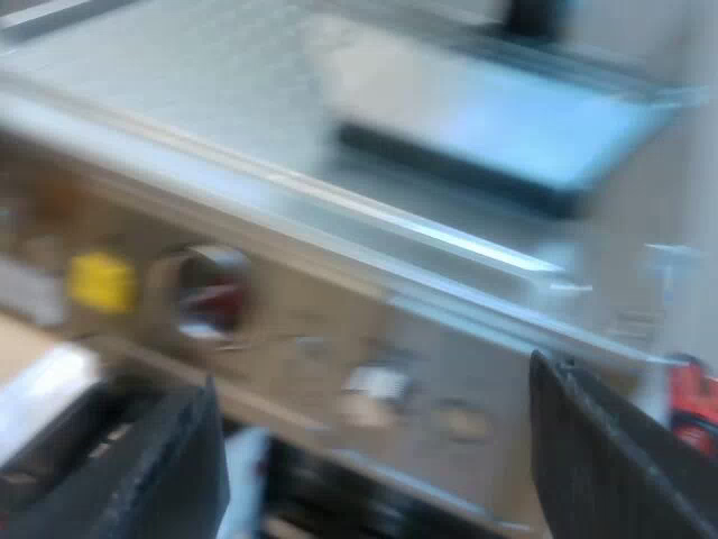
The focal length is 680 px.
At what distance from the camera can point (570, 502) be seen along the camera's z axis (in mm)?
105

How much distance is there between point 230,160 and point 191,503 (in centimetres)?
18.5

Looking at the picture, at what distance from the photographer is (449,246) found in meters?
0.24

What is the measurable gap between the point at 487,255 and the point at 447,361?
0.04 meters

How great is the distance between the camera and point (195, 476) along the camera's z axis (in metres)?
0.10

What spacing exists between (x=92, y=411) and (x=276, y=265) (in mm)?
145

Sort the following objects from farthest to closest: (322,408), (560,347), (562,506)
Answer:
(322,408) → (560,347) → (562,506)

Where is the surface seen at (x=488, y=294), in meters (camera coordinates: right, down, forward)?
(0.038, 0.004, 0.218)

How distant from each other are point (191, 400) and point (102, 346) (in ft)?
0.68

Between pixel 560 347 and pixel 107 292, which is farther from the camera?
pixel 107 292

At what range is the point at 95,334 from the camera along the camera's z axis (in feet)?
0.94

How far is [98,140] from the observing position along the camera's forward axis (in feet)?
0.83

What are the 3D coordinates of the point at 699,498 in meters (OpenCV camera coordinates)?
(0.035, 0.023, 0.072)

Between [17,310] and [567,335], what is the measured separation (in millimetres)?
232

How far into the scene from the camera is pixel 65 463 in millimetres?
298

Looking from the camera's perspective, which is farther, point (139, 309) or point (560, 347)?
point (139, 309)

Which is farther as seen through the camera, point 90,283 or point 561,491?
point 90,283

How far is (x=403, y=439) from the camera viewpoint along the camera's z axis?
24.6 centimetres

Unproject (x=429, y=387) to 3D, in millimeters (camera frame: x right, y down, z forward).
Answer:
(20, 36, 231)

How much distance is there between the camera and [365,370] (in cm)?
23.7

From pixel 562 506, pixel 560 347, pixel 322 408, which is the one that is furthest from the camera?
pixel 322 408

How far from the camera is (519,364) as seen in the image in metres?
0.21

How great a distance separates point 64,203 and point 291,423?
4.68 inches
